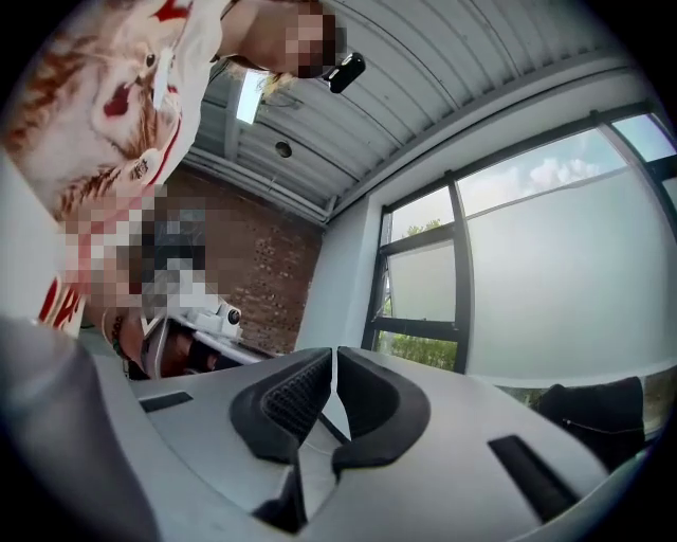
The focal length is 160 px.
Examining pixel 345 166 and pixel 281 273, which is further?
pixel 281 273

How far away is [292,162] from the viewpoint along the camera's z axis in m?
1.922

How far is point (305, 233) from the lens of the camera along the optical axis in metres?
2.855

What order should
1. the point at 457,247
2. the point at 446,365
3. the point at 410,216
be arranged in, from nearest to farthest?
the point at 446,365 → the point at 457,247 → the point at 410,216

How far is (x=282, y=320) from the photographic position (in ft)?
7.433

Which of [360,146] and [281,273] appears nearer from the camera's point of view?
[360,146]

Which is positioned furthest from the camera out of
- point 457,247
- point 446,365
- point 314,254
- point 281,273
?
point 314,254

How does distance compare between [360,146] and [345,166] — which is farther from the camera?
[345,166]

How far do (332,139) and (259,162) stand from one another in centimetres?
111.8

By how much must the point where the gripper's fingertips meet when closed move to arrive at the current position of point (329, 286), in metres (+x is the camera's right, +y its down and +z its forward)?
(-0.092, 0.206, 2.053)

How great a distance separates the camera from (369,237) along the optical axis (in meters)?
2.014

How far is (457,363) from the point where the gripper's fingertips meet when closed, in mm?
1300

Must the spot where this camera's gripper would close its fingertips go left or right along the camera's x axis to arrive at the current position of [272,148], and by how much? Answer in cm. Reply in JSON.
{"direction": "left", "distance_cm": 82.9}

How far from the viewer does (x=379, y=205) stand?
7.435ft

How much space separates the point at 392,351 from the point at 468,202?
1.650 meters

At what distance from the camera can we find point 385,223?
7.098 ft

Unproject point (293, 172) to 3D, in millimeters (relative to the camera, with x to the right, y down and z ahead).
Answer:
(-622, -1373, 2071)

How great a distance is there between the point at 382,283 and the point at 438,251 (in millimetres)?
711

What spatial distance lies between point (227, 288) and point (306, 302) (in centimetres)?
119.8

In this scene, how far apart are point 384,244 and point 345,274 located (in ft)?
2.180

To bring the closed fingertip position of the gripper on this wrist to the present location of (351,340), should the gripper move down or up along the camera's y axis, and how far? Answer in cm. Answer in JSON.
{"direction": "down", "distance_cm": 67.5}

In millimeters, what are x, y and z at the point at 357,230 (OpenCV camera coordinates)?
(273, -501, 2121)

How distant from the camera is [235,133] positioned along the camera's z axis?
141.9 centimetres

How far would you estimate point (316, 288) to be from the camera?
2467 mm

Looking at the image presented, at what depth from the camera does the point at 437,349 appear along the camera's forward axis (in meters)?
1.073

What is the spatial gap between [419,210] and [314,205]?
161.7 cm

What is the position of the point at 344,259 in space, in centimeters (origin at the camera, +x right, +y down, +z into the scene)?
(9.9, -9.8, 209.8)
